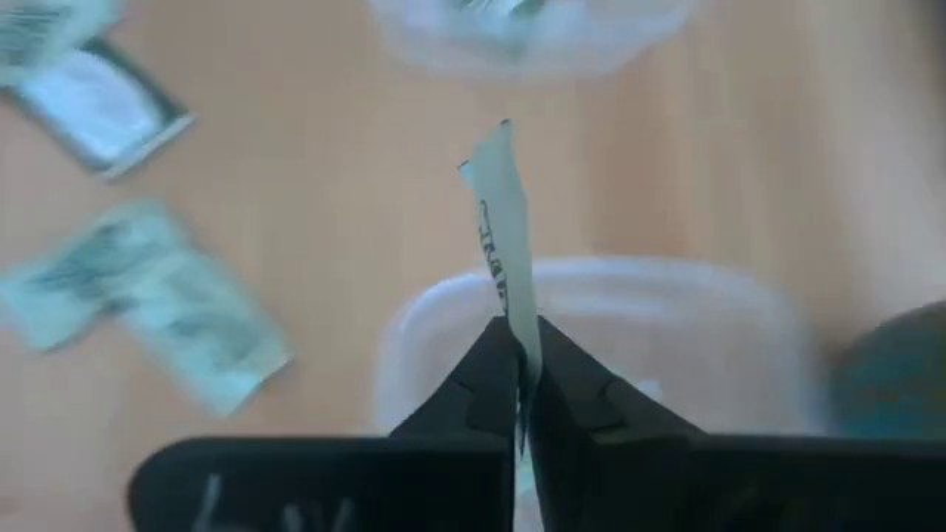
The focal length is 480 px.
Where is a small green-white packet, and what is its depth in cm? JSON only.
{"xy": [96, 101], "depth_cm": 19.0}
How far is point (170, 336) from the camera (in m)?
0.177
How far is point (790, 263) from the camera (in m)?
0.233
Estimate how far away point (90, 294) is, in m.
0.174
